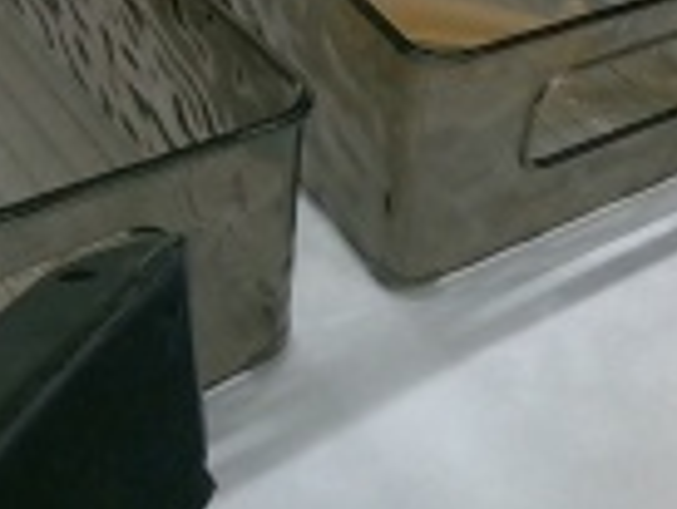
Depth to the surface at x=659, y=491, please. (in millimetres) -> 243
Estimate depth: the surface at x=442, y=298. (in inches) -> 11.2
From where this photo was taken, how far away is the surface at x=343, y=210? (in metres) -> 0.292
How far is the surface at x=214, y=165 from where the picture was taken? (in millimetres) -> 211
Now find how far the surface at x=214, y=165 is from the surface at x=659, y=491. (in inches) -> 4.9
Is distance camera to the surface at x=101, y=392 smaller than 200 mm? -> Yes.
